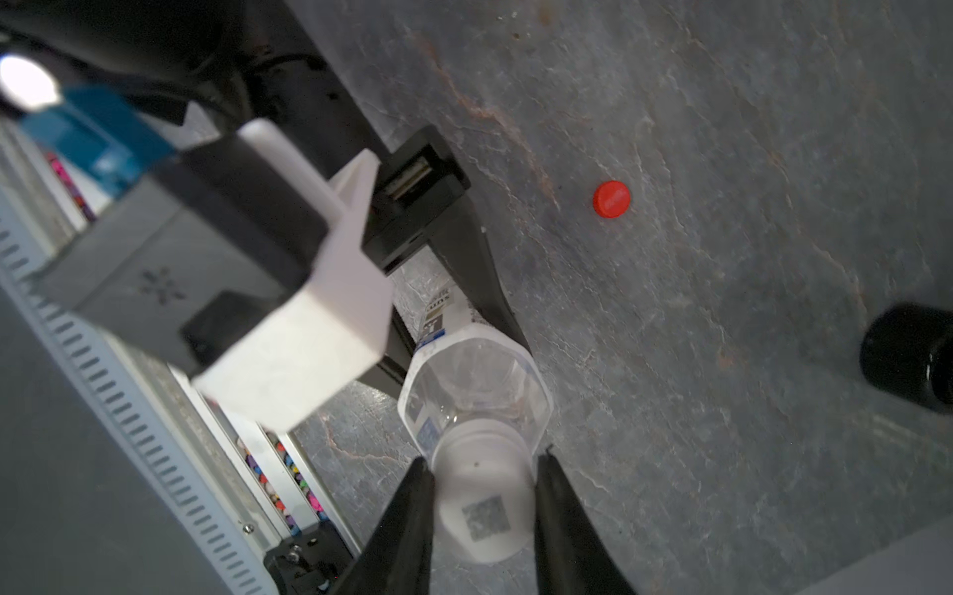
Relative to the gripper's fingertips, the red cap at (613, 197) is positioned 111 mm right, 27 mm up and 225 mm forward.
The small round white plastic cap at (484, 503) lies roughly 8 mm from the fingertips.
